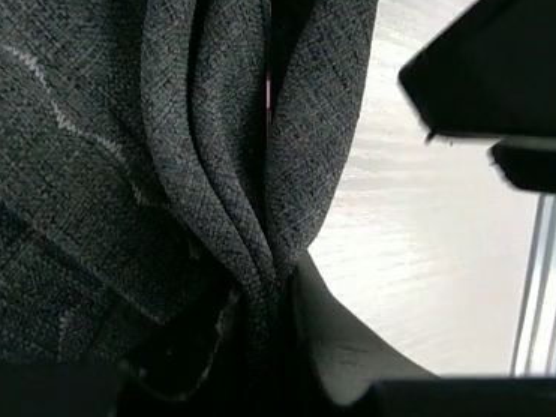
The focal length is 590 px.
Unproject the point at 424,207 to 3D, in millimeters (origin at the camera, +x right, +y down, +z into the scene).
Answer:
(54, 0, 219)

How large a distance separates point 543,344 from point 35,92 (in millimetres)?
300

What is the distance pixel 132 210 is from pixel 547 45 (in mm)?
78

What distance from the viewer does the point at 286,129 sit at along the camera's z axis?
0.120 metres

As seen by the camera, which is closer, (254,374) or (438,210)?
(254,374)

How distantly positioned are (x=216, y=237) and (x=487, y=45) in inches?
2.33

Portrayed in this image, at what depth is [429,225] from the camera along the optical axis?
22.4 centimetres

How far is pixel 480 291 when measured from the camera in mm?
263

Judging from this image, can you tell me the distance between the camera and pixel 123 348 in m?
0.121

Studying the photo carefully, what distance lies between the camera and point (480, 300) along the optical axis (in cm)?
26.5

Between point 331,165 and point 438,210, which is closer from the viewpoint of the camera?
point 331,165

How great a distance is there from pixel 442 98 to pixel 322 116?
0.036m

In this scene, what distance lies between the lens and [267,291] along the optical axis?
0.119 meters

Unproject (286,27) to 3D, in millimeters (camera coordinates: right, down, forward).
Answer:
(2, -39, 125)

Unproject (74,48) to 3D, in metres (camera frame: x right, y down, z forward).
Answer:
(-0.037, -0.029, 0.104)

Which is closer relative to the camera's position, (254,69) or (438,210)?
(254,69)

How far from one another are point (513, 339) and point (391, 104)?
16.6 cm

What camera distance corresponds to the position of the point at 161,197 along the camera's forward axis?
11.9 cm

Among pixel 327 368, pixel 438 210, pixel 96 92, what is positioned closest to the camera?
pixel 327 368

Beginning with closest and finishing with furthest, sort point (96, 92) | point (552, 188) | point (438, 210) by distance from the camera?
1. point (96, 92)
2. point (552, 188)
3. point (438, 210)

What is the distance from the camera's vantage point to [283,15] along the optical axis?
0.409 ft

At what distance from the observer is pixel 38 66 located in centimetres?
10.0

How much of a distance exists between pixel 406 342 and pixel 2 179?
0.170 m
